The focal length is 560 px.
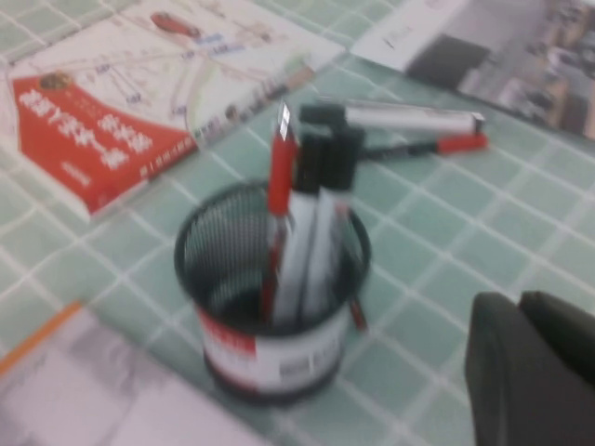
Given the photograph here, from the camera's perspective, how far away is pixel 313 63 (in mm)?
537

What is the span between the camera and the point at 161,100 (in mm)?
492

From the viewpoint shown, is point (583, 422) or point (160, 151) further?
point (160, 151)

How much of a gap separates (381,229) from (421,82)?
0.189 meters

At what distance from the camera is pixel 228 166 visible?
1.475 ft

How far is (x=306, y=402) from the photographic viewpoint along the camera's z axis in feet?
1.066

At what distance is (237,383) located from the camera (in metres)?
0.300

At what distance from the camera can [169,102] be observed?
1.610 feet

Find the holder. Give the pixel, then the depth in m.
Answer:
(271, 345), 0.267 m

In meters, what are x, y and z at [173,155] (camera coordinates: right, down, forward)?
(-0.093, -0.059, 0.450)

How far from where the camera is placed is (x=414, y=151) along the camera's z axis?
0.459 metres

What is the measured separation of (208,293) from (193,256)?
1.06 inches

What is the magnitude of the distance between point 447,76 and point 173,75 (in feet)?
0.831

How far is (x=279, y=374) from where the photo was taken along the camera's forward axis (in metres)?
0.288

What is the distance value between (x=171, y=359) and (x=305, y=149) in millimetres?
166

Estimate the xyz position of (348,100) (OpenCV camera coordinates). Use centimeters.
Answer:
(5.2, -11.5, 50.0)

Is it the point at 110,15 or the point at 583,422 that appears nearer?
the point at 583,422

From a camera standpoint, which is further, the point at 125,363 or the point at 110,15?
the point at 110,15
